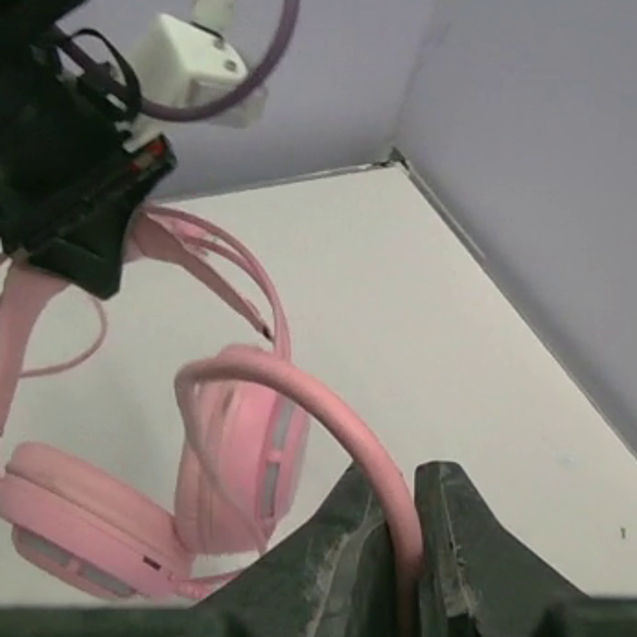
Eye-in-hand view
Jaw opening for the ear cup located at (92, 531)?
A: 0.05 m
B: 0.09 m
A
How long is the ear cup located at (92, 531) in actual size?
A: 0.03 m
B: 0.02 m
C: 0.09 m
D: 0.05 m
C
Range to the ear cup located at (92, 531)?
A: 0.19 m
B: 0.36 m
B
